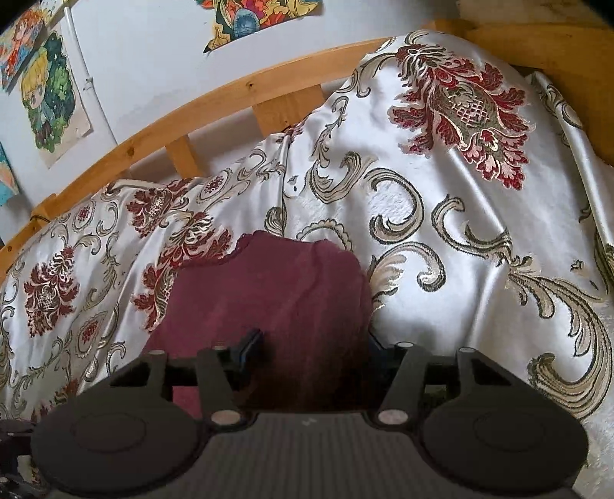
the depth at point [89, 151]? 51.6 cm
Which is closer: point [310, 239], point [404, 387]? Point [404, 387]
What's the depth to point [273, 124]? 43.1 cm
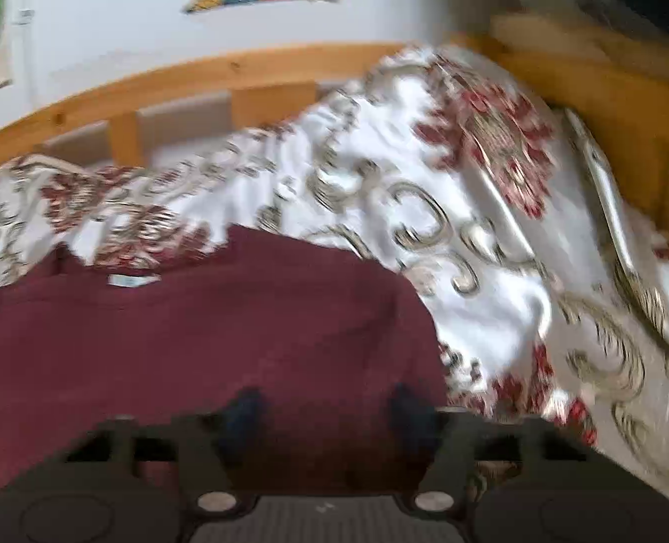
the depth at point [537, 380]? 12.5 cm
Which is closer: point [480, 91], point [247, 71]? Point [480, 91]
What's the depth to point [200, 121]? 48.9 cm
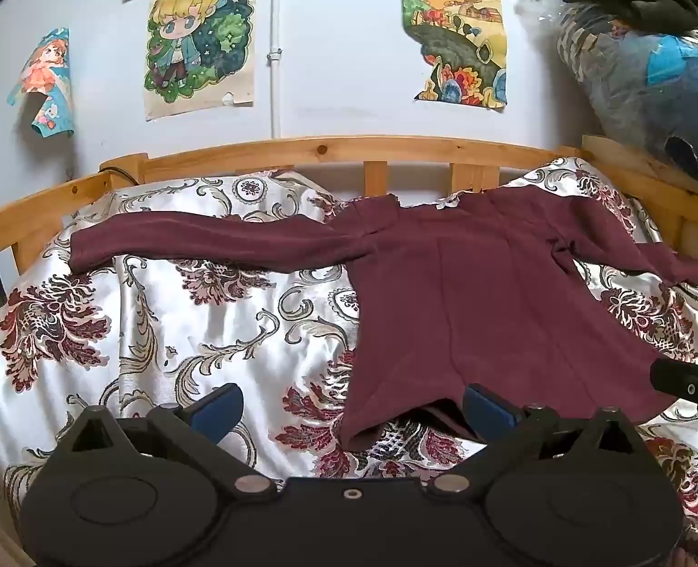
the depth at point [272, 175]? 62.5 cm
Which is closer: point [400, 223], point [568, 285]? Point [568, 285]
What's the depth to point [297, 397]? 27.7 cm
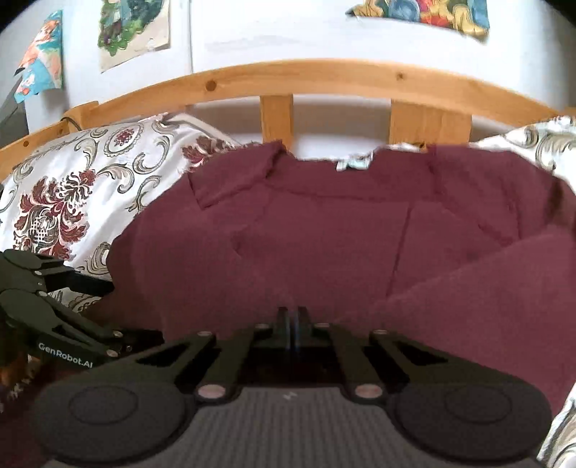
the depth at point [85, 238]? 27.6 cm
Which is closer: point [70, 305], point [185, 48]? Point [70, 305]
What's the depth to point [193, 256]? 21.5 cm
